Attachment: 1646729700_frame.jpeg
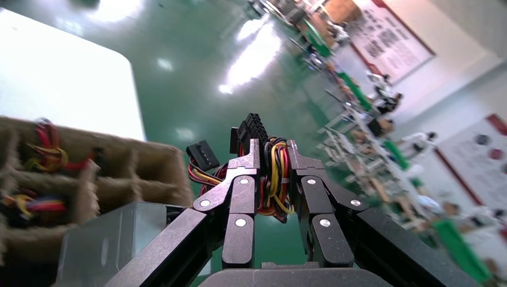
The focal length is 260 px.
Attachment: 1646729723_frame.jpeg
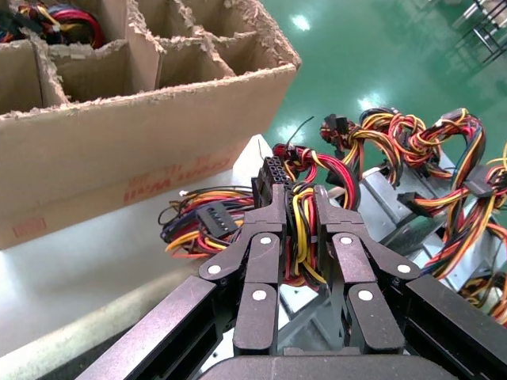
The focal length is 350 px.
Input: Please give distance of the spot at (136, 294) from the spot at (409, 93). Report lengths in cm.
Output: about 230.6 cm
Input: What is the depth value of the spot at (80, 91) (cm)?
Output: about 40.1 cm
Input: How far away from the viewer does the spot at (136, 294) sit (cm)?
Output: about 31.4 cm
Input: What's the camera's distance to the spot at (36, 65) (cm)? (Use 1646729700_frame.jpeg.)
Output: about 76.2 cm
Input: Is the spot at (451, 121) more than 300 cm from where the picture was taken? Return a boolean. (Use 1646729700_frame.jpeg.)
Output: true
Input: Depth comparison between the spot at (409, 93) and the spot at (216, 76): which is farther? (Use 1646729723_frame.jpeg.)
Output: the spot at (409, 93)
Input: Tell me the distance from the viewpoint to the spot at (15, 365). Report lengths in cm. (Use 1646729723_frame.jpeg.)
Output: about 26.0 cm
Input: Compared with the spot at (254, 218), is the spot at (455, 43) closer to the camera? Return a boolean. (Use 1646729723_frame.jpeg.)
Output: false
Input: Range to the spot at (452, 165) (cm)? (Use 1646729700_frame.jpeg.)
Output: about 371.9 cm
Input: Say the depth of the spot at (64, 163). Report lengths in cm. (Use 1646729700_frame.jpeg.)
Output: about 42.8 cm
